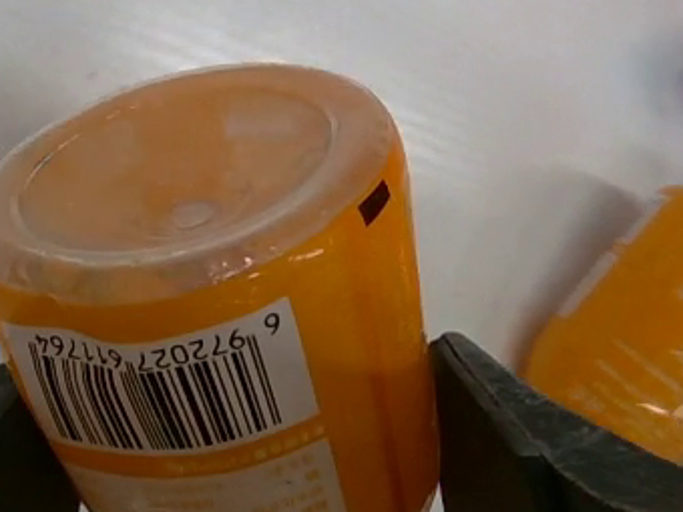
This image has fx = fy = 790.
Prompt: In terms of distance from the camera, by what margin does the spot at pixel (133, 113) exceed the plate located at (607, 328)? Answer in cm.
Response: There isn't a plate in this view.

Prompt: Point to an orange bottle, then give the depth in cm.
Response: (219, 249), 8.7 cm

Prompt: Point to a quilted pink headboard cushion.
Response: No quilted pink headboard cushion in view, so I can't say.

